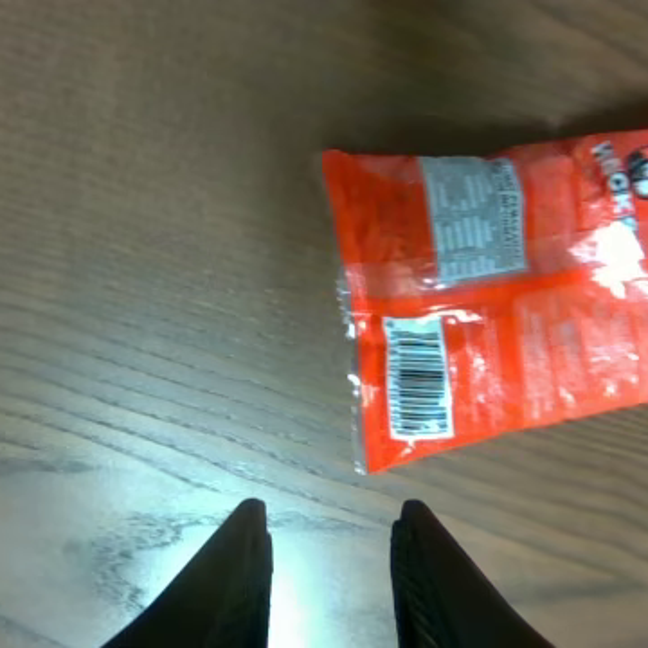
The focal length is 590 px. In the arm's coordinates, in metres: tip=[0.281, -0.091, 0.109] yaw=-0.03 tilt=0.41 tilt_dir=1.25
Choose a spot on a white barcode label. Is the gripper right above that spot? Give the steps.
White barcode label: at (416, 342)
Where the gripper would land: (283, 396)
Error right in the picture ≈ 0.042 m
Error up in the picture ≈ 0.021 m
Picture right, in the arm's axes = (cos(yaw), sin(yaw)) = (cos(-0.03), sin(-0.03)) = (1.000, -0.030)
Picture up, in the arm's axes = (-sin(yaw), cos(yaw)) = (0.030, 1.000)
Move = error right * picture right + error up * picture up = 0.042 * (1.000, -0.030) + 0.021 * (0.030, 1.000) = (0.043, 0.020) m
Target = tip + move = (0.281, -0.091) + (0.043, 0.020) = (0.324, -0.071) m
Distance to move = sqrt(0.043^2 + 0.020^2) = 0.047 m
Lined up (within 0.02 m)? 0.047 >= 0.02, so no
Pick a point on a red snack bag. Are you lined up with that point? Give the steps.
Red snack bag: at (557, 261)
Where the gripper would land: (283, 396)
Error right in the picture ≈ 0.087 m
Error up in the picture ≈ 0.049 m
Picture right, in the arm's axes = (cos(yaw), sin(yaw)) = (cos(-0.03), sin(-0.03)) = (1.000, -0.030)
Picture up, in the arm's axes = (-sin(yaw), cos(yaw)) = (0.030, 1.000)
Move = error right * picture right + error up * picture up = 0.087 * (1.000, -0.030) + 0.049 * (0.030, 1.000) = (0.088, 0.046) m
Target = tip + move = (0.281, -0.091) + (0.088, 0.046) = (0.369, -0.045) m
Distance to move = sqrt(0.088^2 + 0.046^2) = 0.099 m
Lined up (within 0.02 m)? 0.099 >= 0.02, so no
